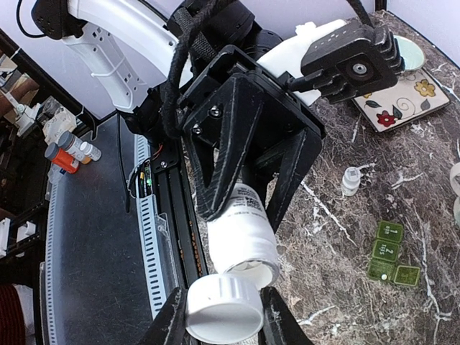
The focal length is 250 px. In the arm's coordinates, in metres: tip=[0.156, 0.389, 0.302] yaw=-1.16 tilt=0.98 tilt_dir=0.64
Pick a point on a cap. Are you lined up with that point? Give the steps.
Cap: pixel (224, 302)
Spot straight below the gripper: (224, 298)
Error right in the picture ≈ 0.008 m
Error up in the picture ≈ -0.001 m
Picture right, in the arm's axes = (cos(yaw), sin(yaw)) = (cos(-1.16), sin(-1.16)) = (0.399, -0.917)
Picture up, in the arm's axes = (-sin(yaw), cos(yaw)) = (0.917, 0.399)
Move = error right × picture right + error up × picture up = 0.008 × (0.399, -0.917) + (-0.001) × (0.917, 0.399) = (0.002, -0.008) m
Goal = tip + move = (0.156, 0.389) + (0.002, -0.008) = (0.158, 0.381) m
Distance to move = √(0.002² + (-0.008)²) = 0.008 m
Lined up (within 0.02 m)? 0.008 < 0.02, so yes
